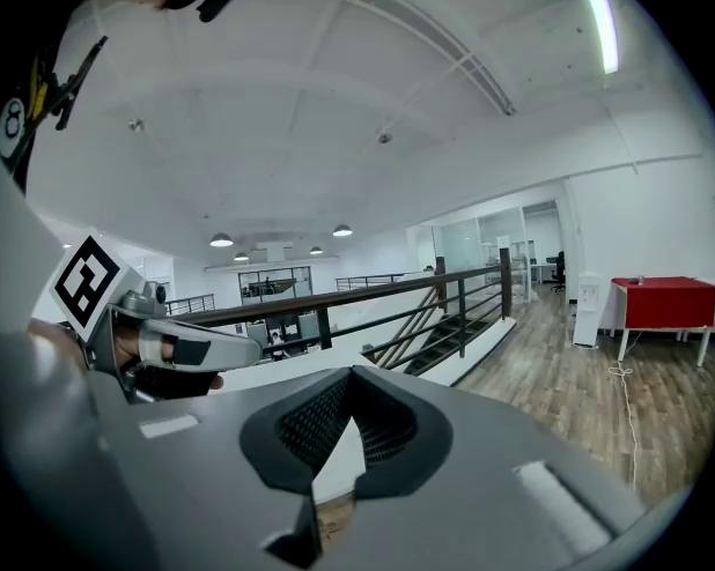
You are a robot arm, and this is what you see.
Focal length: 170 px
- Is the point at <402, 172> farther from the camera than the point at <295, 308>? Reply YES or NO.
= YES
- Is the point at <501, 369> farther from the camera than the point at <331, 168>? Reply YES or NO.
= NO
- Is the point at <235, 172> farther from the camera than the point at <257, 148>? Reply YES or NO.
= YES
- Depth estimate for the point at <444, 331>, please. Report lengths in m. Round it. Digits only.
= 3.3
